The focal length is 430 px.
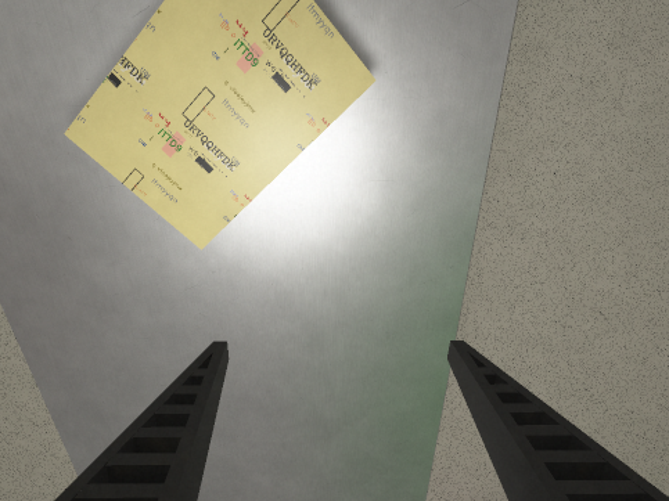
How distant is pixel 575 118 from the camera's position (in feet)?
3.82

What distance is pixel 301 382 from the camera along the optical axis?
0.54 metres

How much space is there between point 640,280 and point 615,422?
654 millimetres

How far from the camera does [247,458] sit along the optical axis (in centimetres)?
59.8

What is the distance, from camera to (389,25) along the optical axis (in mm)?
375

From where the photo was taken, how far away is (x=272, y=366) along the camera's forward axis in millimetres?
526

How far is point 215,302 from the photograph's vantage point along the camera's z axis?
1.578 ft

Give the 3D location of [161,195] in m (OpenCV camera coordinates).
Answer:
(-0.163, -0.051, 0.395)

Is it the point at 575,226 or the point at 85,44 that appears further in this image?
the point at 575,226

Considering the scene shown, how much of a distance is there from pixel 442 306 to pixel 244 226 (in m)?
0.24

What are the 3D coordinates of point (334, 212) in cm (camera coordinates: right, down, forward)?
(-0.1, -3.8, 44.3)

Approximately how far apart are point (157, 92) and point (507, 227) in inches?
44.78

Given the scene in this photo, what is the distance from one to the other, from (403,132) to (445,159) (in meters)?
0.05

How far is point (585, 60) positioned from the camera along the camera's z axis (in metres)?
1.11

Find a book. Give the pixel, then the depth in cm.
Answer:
[220,90], 36.0 cm

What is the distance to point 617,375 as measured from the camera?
156.9 cm
